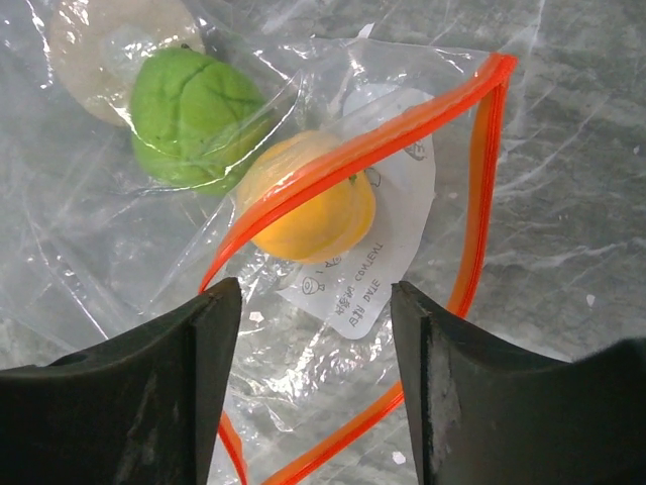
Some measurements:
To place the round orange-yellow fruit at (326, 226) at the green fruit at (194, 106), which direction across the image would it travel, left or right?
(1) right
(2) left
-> 2
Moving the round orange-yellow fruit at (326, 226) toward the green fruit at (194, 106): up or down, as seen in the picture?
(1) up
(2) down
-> 1
